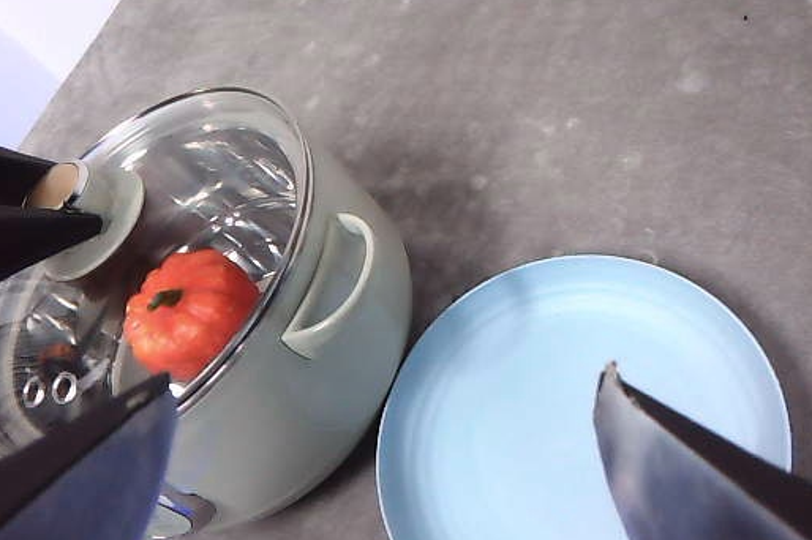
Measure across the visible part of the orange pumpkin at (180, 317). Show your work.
Real size ≈ 7.8 cm
Endpoints: (140, 364), (230, 260)
Size in pixels = √((230 - 140)² + (364 - 260)²) = 138 px
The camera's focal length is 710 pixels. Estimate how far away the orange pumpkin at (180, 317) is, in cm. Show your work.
Depth = focal length × real size / size in pixels = 710 × 7.8 / 138 = 40.1 cm
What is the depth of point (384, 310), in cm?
39.0
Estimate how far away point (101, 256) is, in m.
0.35
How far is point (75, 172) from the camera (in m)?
0.36
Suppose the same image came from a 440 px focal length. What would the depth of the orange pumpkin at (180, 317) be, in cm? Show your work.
Depth = focal length × real size / size in pixels = 440 × 7.8 / 138 = 24.9 cm
